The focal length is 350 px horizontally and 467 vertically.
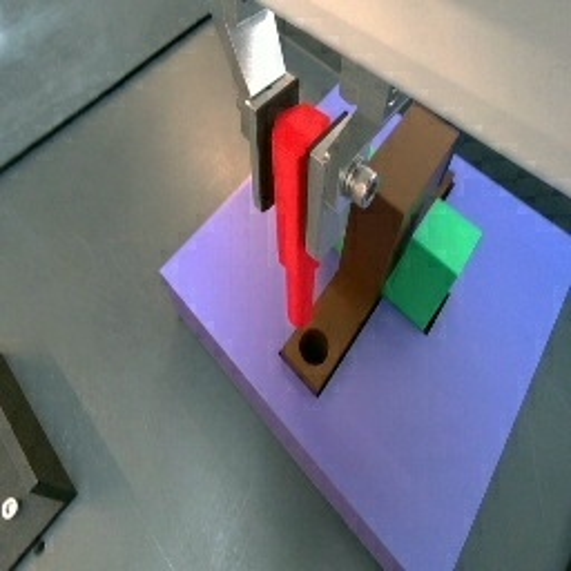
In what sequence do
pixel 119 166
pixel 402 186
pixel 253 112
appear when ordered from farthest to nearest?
1. pixel 119 166
2. pixel 402 186
3. pixel 253 112

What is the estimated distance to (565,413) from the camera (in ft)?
0.881

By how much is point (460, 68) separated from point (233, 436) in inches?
9.44

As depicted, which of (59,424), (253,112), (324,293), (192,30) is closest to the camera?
(253,112)

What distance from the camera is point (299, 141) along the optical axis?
0.124m

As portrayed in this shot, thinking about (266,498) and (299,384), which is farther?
(266,498)

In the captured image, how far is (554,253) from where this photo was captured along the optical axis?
26.0 cm

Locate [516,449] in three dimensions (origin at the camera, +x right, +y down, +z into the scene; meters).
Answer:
(0.178, 0.092, 0.258)

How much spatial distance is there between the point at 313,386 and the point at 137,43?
39.0cm

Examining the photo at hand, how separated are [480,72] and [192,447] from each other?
0.252 metres

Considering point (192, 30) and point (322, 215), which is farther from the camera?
point (192, 30)

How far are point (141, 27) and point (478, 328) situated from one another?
440 mm

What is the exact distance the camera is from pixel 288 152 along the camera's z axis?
0.407 feet

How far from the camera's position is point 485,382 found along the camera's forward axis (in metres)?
0.222

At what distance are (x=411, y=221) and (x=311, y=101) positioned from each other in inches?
9.73

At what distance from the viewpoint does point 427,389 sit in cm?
22.1

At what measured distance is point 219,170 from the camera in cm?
36.3

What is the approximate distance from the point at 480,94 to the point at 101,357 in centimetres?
29.6

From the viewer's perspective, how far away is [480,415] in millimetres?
214

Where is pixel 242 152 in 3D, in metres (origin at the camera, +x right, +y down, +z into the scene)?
(-0.040, -0.106, 0.372)

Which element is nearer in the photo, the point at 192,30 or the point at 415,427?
the point at 415,427

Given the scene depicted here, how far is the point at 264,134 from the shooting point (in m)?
0.133

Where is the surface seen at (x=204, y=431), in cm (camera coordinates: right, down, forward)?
(-5.7, 8.3, 26.3)
